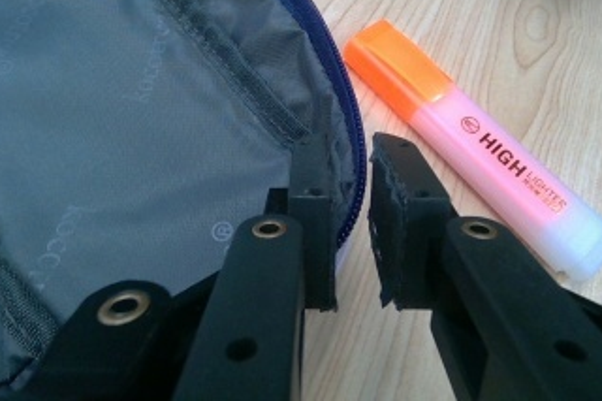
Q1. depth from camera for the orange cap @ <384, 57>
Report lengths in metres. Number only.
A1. 0.157

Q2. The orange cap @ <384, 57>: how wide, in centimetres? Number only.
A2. 2.3

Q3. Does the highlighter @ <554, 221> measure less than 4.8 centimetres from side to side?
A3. Yes.

